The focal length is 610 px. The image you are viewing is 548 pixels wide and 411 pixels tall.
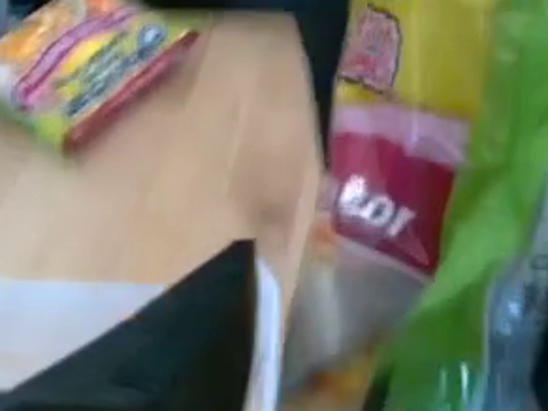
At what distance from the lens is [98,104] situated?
16.00 inches

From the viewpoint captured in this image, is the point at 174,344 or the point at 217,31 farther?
the point at 217,31

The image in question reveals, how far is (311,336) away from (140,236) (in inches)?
11.21

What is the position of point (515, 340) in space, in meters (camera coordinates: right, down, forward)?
(0.030, 0.017, 0.075)

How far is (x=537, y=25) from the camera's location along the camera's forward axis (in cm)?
6.5

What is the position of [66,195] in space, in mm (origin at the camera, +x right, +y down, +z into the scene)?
(-130, -7, 396)

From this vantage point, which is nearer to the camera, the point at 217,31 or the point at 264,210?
the point at 264,210

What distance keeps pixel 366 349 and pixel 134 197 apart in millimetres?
314

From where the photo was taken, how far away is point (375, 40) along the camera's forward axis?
0.085 meters

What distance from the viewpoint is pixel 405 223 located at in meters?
0.085

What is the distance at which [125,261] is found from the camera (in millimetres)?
358

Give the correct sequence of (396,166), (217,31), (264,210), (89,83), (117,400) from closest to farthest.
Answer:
(117,400)
(396,166)
(264,210)
(89,83)
(217,31)

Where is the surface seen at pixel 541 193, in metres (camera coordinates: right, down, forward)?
(0.032, -0.001, 0.070)

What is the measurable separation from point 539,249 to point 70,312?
30.8 cm

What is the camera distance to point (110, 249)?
1.195 ft

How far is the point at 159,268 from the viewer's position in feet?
1.154

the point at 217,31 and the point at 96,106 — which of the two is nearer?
the point at 96,106

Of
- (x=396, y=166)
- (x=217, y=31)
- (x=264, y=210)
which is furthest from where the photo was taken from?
(x=217, y=31)

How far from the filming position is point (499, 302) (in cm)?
7.4

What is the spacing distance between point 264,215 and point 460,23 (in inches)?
11.54

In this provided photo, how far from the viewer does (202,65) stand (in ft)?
1.506

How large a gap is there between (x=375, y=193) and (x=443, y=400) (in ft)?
0.095

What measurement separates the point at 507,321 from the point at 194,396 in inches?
1.53
